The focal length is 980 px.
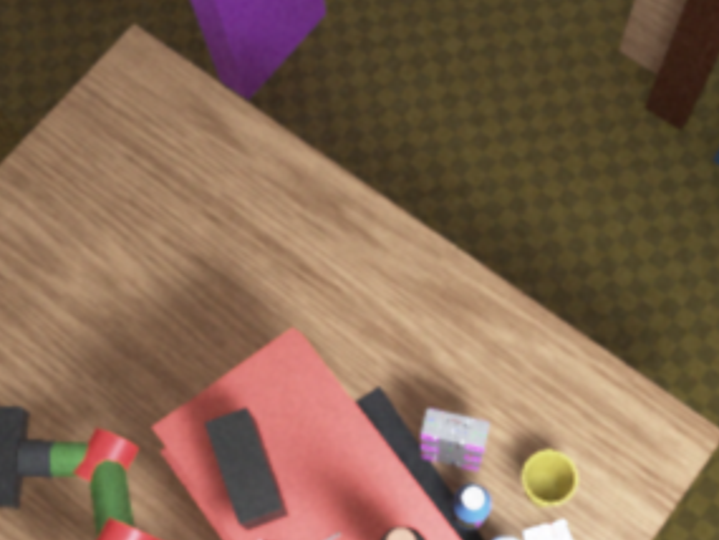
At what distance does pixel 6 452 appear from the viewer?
138.8cm

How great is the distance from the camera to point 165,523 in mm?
1540

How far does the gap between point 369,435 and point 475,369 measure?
0.368 m

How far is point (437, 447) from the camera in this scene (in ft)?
4.750

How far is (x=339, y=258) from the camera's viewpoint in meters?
1.692

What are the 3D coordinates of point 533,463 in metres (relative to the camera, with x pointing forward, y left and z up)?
(1.456, -0.266, -0.293)

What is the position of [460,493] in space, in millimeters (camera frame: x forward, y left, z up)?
(1416, -150, -330)

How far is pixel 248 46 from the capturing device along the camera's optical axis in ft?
8.607

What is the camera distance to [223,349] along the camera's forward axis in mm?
1645

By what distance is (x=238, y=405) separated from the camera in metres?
1.312

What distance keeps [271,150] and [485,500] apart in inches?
29.26

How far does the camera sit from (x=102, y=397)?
1.628 meters
